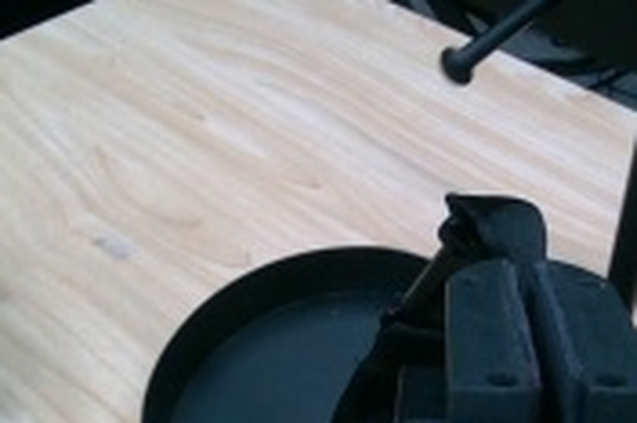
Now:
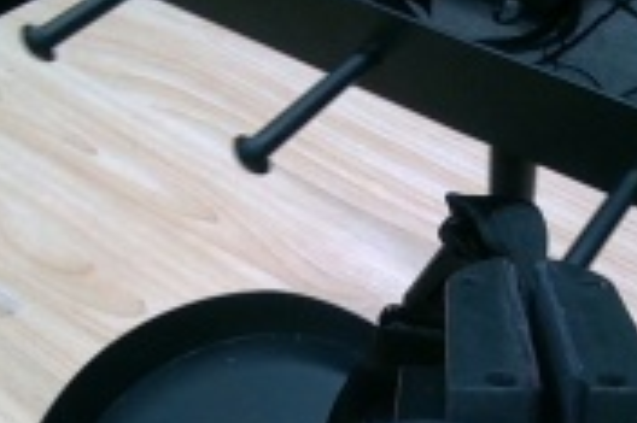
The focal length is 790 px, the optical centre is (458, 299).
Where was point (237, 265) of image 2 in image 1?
[338, 228]
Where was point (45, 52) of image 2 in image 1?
out of view
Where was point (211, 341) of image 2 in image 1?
[315, 294]
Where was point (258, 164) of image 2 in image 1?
[461, 75]
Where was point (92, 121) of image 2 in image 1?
[200, 91]
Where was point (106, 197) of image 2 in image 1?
[214, 160]
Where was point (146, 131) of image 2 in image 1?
[251, 104]
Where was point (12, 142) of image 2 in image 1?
[126, 106]
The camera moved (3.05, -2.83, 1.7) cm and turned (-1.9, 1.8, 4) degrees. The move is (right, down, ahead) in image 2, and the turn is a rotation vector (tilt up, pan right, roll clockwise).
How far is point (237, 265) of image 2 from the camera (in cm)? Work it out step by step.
In image 1: (338, 228)
Lens distortion: small
Corrected for the turn = (338, 228) rotated by (1.9, -1.8, -4) degrees = (306, 211)
Shift in x = 306 - 237 = 69 px
Pixels from centre = 306 - 458 = -152 px
Depth = (focal length * move right - pixels from centre * move ahead) / shift = (790 * 3.05 - (-152) * 1.7) / 69 = (2409.5 - (-258.4)) / 69 = 2667.9 / 69 = 38.7 cm
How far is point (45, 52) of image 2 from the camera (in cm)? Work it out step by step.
In image 1: out of view, so can't triangulate
Estimated depth ~ 17.5 cm
